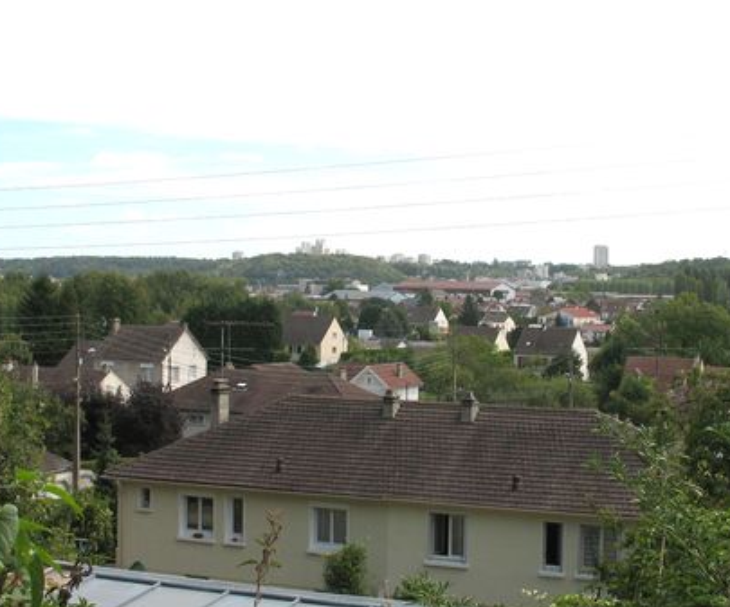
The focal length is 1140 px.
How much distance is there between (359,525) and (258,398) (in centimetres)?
2664

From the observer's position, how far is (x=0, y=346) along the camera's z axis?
61094mm

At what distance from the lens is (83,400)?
1875 inches

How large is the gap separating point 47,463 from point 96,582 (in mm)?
24118

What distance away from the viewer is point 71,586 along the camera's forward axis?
7.55 feet

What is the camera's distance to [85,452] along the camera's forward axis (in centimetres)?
4773

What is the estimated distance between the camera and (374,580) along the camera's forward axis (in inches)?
907

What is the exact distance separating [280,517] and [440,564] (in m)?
21.5

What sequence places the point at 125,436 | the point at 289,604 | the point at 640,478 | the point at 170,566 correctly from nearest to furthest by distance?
the point at 640,478 → the point at 289,604 → the point at 170,566 → the point at 125,436

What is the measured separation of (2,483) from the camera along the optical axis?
8.28 ft

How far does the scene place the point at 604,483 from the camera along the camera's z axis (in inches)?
879

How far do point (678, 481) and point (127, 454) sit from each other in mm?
42110

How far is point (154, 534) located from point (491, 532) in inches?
308

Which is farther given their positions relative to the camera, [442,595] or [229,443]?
[229,443]

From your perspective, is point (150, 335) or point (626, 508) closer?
point (626, 508)

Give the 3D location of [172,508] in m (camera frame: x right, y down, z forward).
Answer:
(-4.32, 4.61, 25.32)

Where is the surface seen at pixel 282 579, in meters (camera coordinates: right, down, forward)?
(-1.78, 5.91, 24.07)

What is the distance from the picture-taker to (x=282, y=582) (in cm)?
2374

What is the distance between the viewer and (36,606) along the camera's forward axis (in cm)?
182

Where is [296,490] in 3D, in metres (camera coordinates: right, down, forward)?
(-1.46, 3.99, 24.01)

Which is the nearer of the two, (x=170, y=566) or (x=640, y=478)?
(x=640, y=478)

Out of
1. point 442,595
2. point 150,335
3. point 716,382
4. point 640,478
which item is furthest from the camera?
point 150,335

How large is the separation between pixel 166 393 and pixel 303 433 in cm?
2522
